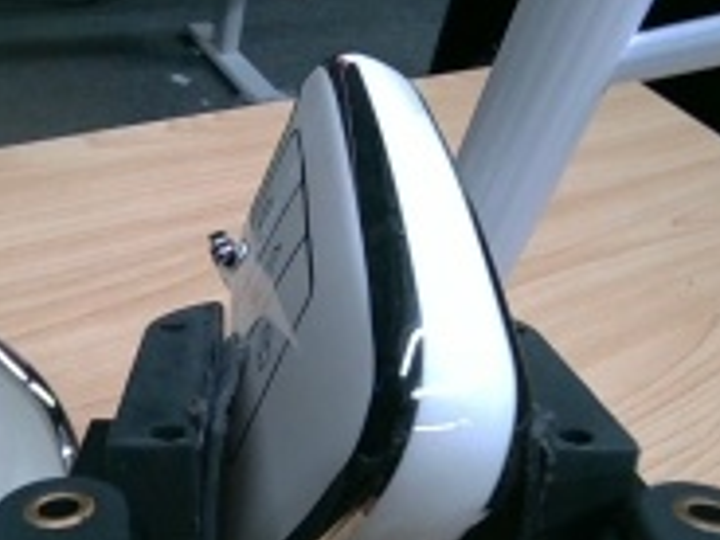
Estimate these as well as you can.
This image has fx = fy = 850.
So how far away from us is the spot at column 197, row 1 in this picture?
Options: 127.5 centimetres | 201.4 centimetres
201.4 centimetres
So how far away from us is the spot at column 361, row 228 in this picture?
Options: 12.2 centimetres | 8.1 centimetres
8.1 centimetres
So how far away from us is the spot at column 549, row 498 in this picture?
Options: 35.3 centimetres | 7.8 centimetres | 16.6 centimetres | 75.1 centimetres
7.8 centimetres
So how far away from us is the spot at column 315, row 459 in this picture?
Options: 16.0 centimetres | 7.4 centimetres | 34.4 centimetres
7.4 centimetres
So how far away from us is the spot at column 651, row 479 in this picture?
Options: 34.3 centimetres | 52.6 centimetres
34.3 centimetres
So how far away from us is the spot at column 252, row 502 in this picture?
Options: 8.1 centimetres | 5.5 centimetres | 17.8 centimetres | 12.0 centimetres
8.1 centimetres
